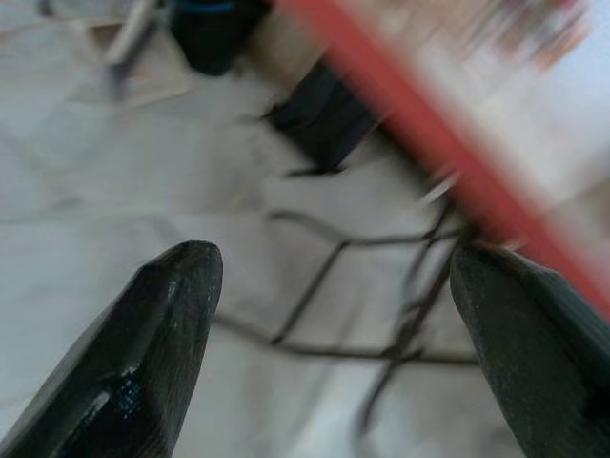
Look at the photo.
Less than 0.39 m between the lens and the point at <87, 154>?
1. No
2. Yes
1.
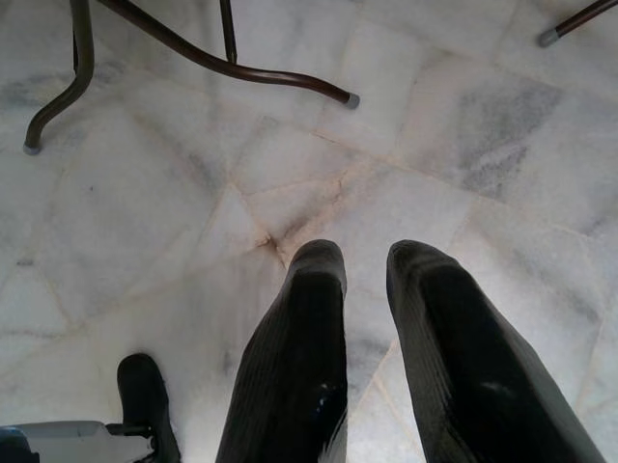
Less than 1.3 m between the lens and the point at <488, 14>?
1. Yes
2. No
1.
